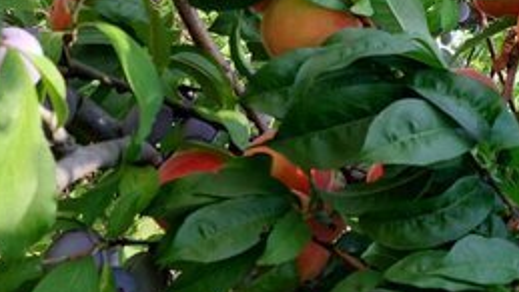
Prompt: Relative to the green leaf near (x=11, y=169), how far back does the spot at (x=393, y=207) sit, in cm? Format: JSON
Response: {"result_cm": 13.3}

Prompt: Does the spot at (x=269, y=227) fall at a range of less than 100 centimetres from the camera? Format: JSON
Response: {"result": true}

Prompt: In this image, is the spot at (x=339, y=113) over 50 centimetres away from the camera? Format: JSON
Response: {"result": true}

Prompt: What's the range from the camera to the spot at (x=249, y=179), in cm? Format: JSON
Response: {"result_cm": 66.4}

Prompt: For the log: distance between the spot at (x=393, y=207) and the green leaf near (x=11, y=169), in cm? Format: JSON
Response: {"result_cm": 20.0}

